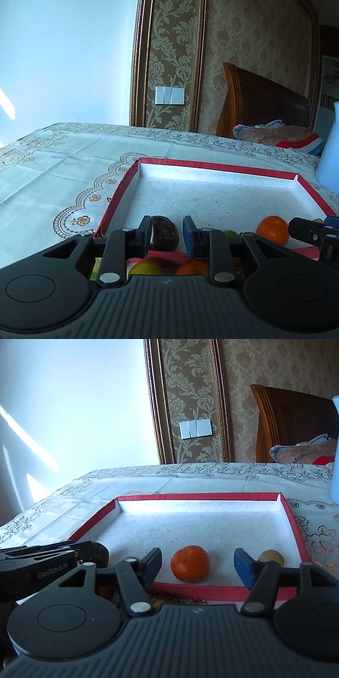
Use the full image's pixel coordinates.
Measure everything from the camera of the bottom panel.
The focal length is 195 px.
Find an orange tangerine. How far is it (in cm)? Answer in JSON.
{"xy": [190, 567], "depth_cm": 19.6}
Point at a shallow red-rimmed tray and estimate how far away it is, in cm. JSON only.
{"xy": [198, 495], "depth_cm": 34.2}
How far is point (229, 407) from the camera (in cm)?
103.2
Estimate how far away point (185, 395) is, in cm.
87.8
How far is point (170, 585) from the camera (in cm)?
17.1
